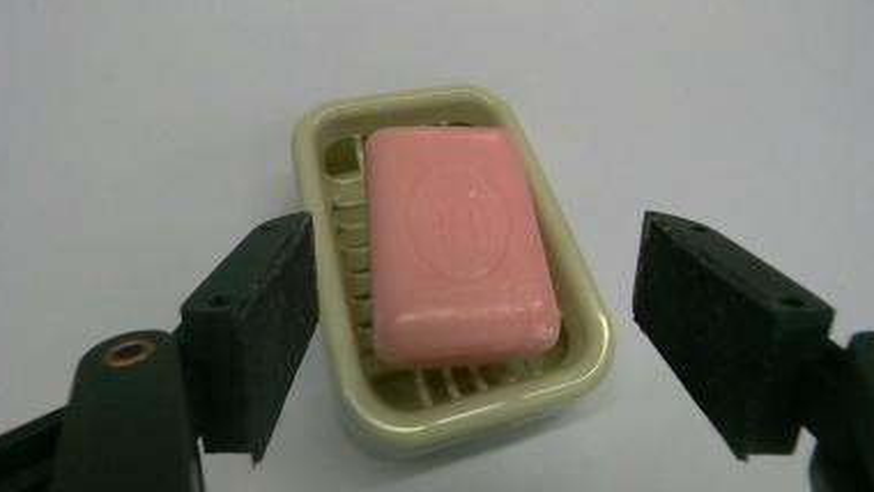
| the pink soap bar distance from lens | 14 cm. |
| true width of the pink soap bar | 5 cm. |
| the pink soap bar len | 7 cm. |
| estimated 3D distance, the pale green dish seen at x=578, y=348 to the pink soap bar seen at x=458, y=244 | 5 cm. |
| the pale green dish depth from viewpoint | 15 cm. |
